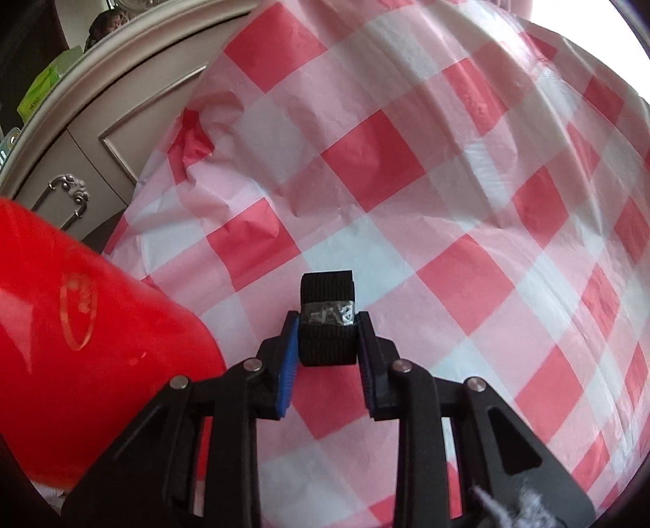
depth to the small black folded strap at 326,321 (millimeters)	112
point 339,225 distance from viewpoint (millimeters)	185
estimated depth of point 525,347 (millimeters)	120
